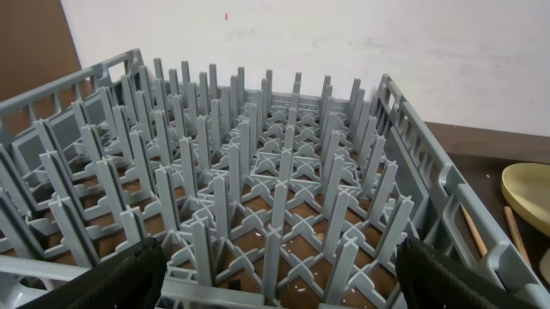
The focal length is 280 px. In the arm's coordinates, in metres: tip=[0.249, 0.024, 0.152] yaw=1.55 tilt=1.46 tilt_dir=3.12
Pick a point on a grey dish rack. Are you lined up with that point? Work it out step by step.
Grey dish rack: pixel (257, 172)
Spot straight below the gripper: below the image
Offset right in the image: about -0.016 m
Offset up in the image: about 0.241 m
Image right, in the arm's axes = (cos(yaw), sin(yaw)) = (cos(1.55), sin(1.55)) = (0.021, 1.000)
Image up, in the arm's axes = (-sin(yaw), cos(yaw)) = (-1.000, 0.021)
Move = offset right * image right + offset up * image up = -0.016 * (0.021, 1.000) + 0.241 * (-1.000, 0.021) = (-0.241, -0.011) m
New position = tip + move = (0.249, 0.024) + (-0.241, -0.011) = (0.008, 0.013) m
Distance to move = sqrt((-0.241)^2 + (-0.011)^2) = 0.241 m
Lined up (within 0.02 m)? 0.241 >= 0.02, so no
